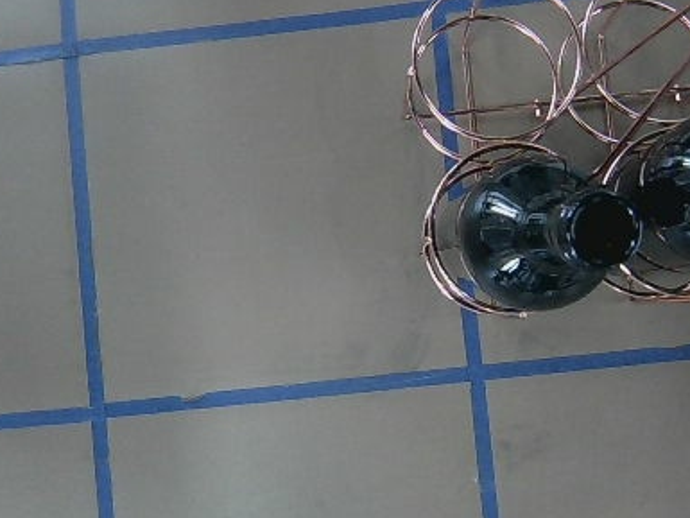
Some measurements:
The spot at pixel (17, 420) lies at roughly 53.5 cm from the camera.
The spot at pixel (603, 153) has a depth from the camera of 53.2 cm.
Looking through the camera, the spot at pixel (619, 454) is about 51.7 cm away.
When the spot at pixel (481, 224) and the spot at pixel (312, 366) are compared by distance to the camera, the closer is the spot at pixel (481, 224).
